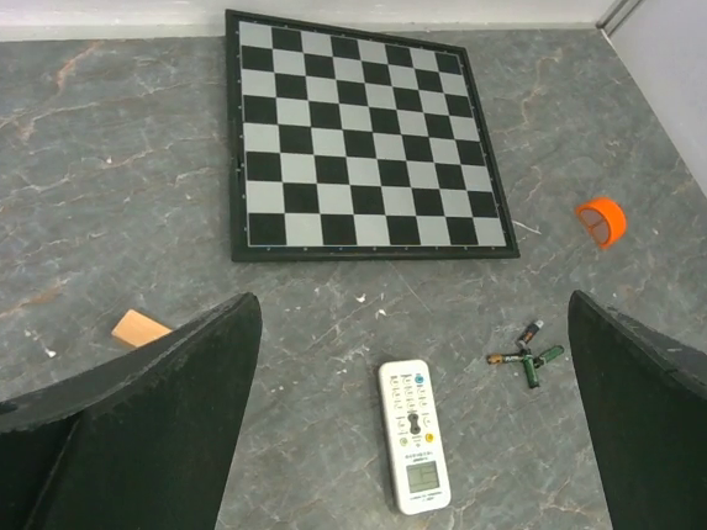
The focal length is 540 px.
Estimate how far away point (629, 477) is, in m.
0.106
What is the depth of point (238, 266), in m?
0.511
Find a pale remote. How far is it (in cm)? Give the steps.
Location: (409, 406)
Edges: (388, 440), (439, 432)
Size in the image = √((439 - 388)² + (440 - 432)²) = 52 px
Physical size ≈ 4.9 cm
Depth = focal length × physical size / size in the image = 540 × 4.9 / 52 = 50.9 cm
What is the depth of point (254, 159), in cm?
54.3
